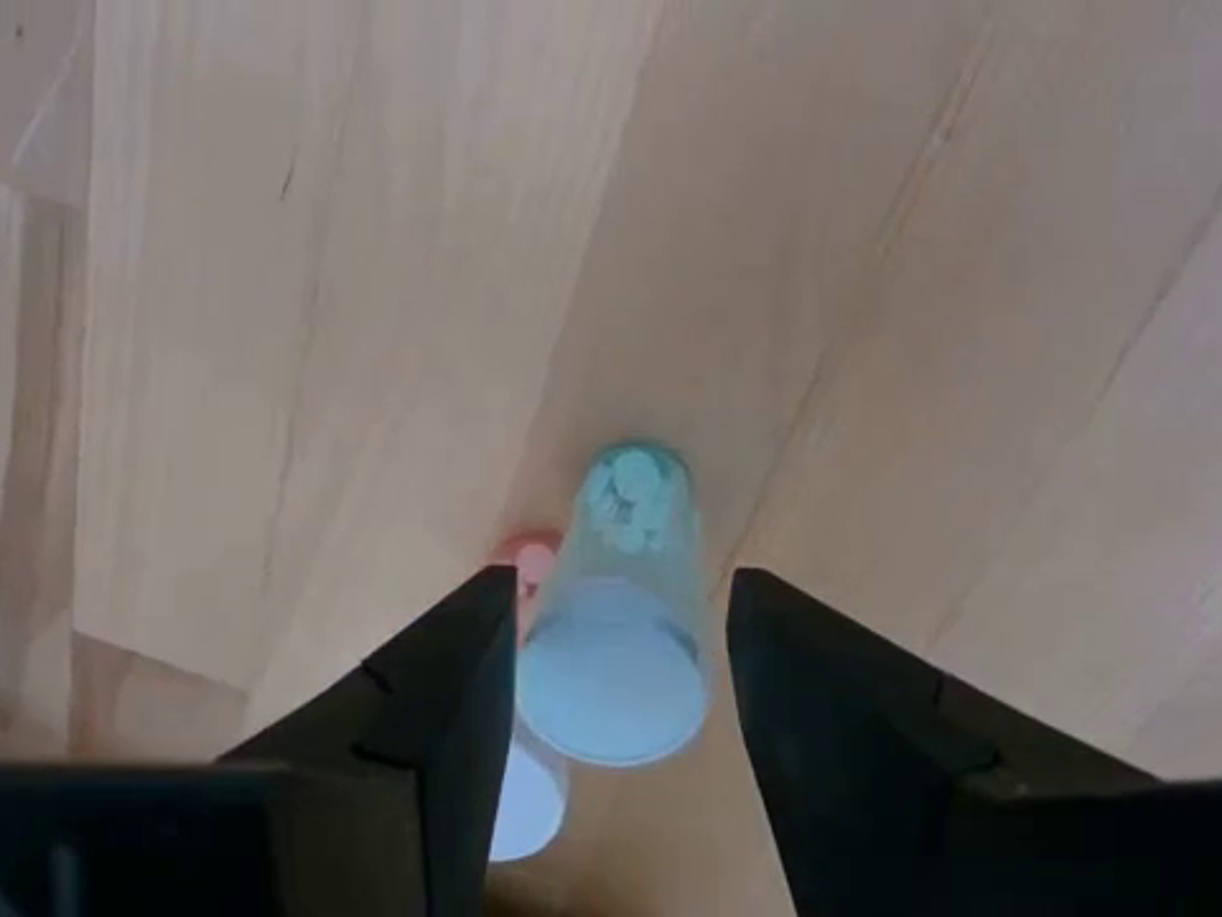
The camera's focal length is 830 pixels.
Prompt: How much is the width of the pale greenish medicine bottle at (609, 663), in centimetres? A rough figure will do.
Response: 2

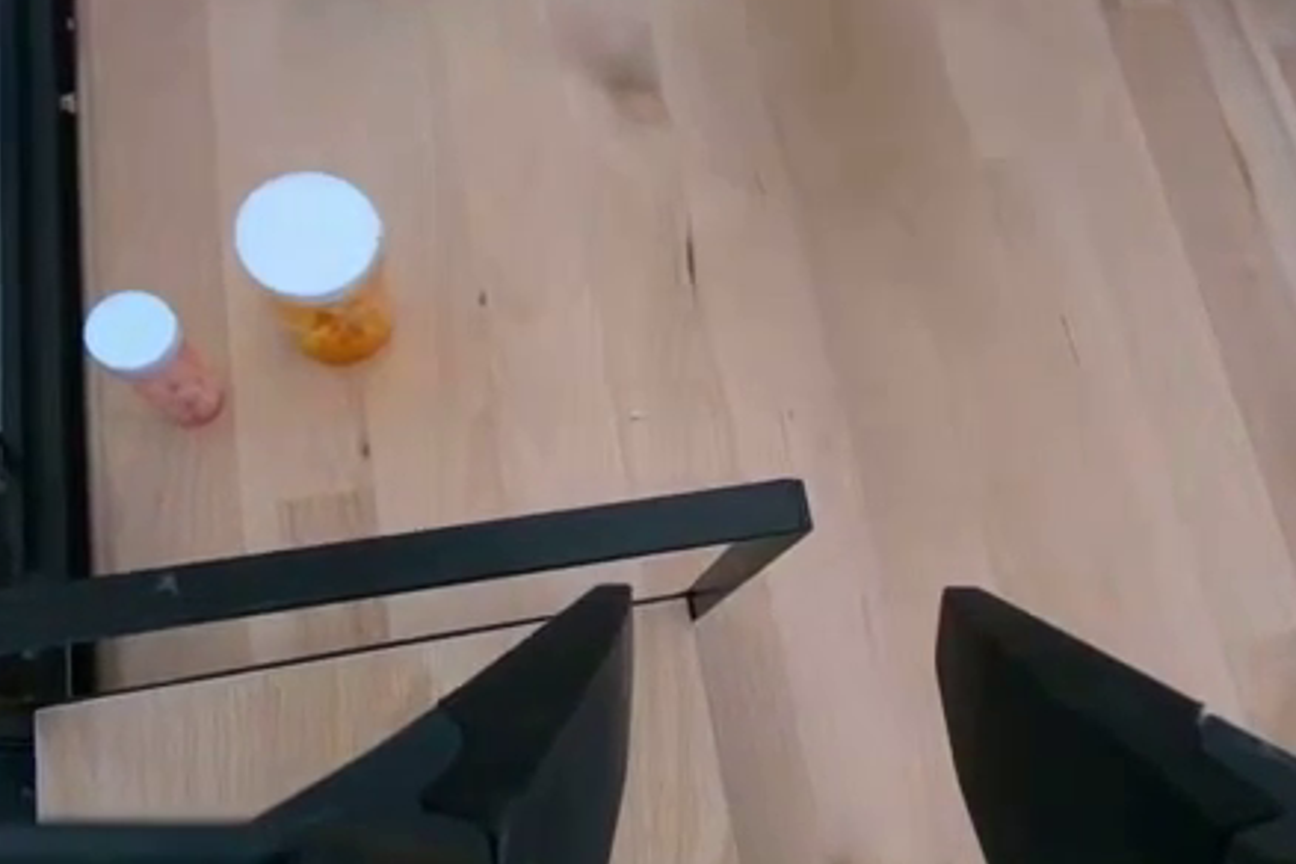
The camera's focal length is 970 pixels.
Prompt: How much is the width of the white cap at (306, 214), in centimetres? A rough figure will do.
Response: 5

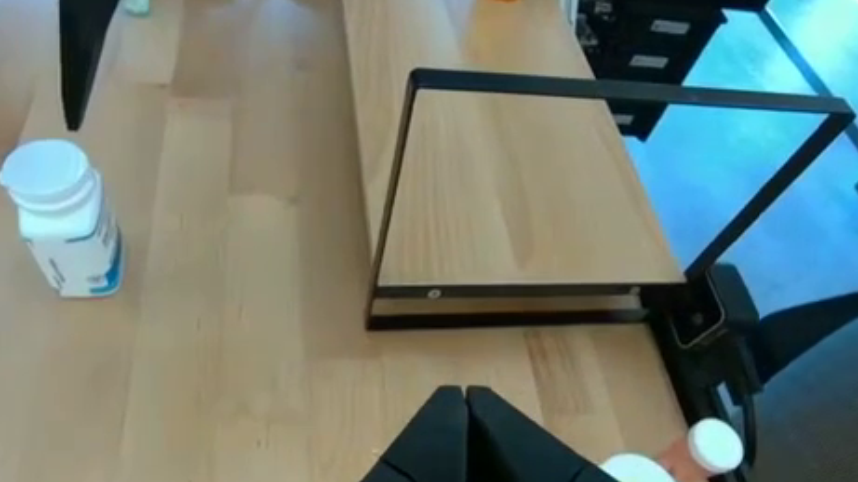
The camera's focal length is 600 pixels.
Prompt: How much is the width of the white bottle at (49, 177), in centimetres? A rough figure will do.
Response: 4

